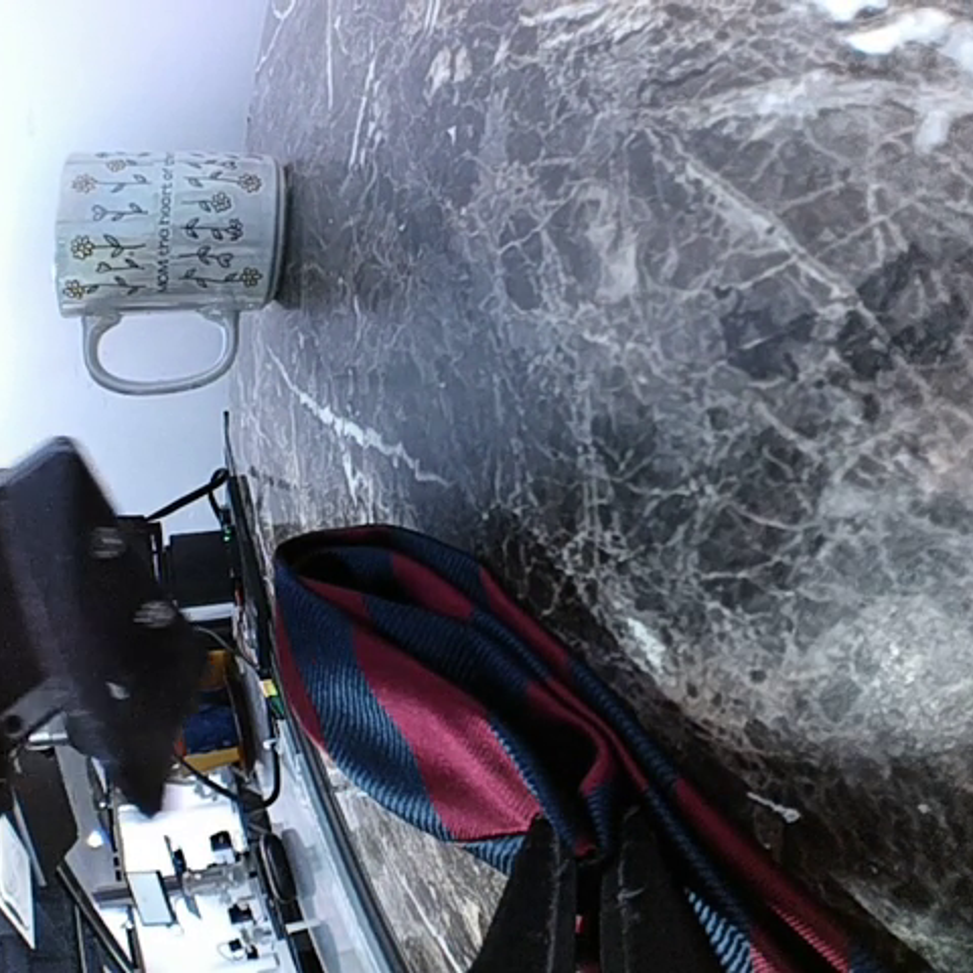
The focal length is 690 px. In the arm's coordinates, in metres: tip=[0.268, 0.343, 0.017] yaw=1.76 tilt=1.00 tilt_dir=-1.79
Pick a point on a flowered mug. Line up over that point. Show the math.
Flowered mug: at (161, 232)
Spot straight below the gripper: (639, 818)
Gap right in the image ≈ -0.274 m
Gap up in the image ≈ 0.153 m
Image right, in the arm's axes = (cos(yaw), sin(yaw)) = (cos(1.76), sin(1.76)) = (-0.188, 0.982)
Image up, in the arm's axes = (-sin(yaw), cos(yaw)) = (-0.982, -0.188)
Move = gap right × image right + gap up × image up = -0.274 × (-0.188, 0.982) + 0.153 × (-0.982, -0.188) = (-0.099, -0.298) m
Goal = tip + move = (0.268, 0.343) + (-0.099, -0.298) = (0.169, 0.045) m
Length of the move = √((-0.099)² + (-0.298)²) = 0.314 m
Lined up before the move (within 0.02 m)? 0.314 ≥ 0.02, so no
